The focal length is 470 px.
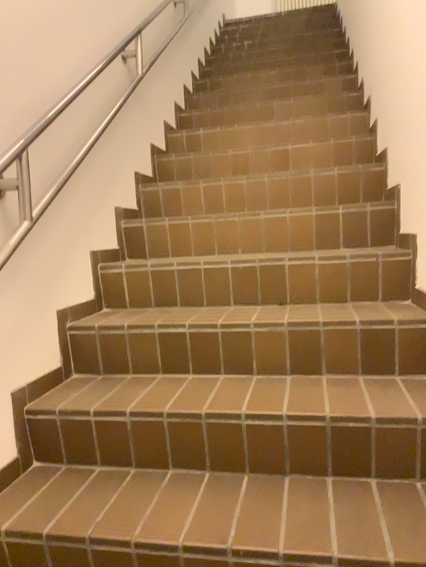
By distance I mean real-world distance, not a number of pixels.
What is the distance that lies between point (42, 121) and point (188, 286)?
29.8 inches

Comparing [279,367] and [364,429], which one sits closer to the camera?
[364,429]

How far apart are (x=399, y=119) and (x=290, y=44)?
281 centimetres

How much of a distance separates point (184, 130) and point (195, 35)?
1359mm

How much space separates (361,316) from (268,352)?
0.32m

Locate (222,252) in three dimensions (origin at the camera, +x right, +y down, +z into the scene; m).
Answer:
(0.04, -0.10, 1.95)

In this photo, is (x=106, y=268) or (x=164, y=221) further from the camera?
(x=164, y=221)

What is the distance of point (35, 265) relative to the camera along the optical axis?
1.46 metres

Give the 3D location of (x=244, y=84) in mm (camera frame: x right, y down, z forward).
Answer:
(240, -1449, 3545)

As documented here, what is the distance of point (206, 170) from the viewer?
250 cm

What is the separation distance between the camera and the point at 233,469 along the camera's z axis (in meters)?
1.27

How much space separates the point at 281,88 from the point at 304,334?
95.5 inches

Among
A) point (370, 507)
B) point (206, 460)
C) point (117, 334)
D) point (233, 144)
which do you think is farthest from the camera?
point (233, 144)

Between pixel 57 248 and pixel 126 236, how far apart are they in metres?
0.52

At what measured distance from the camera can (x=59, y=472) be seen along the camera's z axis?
1.34 m

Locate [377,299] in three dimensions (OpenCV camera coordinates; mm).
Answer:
(580, 76, 1662)

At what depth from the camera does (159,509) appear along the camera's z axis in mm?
1118

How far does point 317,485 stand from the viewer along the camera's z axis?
3.85ft

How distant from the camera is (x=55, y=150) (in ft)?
5.31

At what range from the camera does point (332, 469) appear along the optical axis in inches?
47.8

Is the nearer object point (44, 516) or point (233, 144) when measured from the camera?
point (44, 516)

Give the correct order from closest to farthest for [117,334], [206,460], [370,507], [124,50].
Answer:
[370,507] → [206,460] → [117,334] → [124,50]

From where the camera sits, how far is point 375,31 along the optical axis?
218cm
